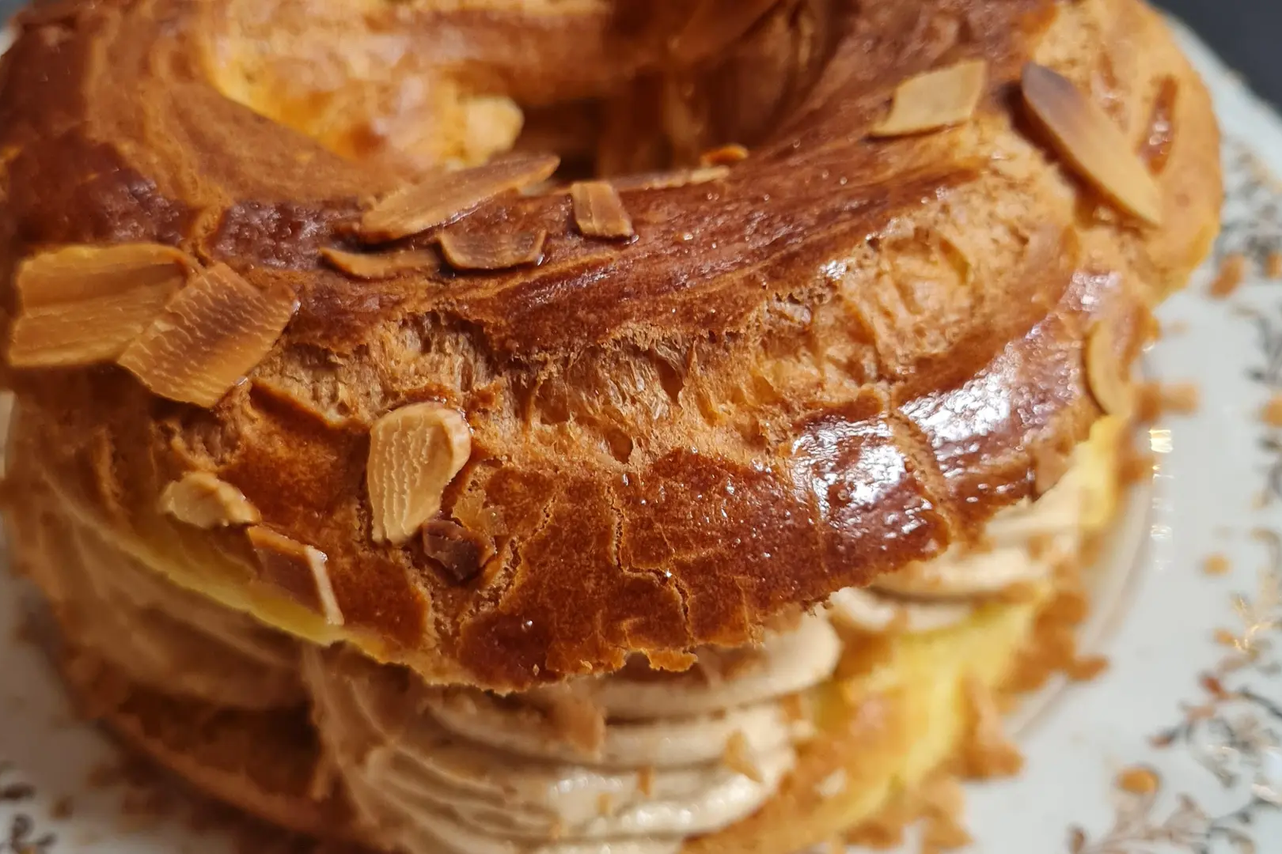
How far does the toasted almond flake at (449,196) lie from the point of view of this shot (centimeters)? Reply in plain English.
From the viewpoint of this photo, the toasted almond flake at (449,196) is 12 centimeters away.
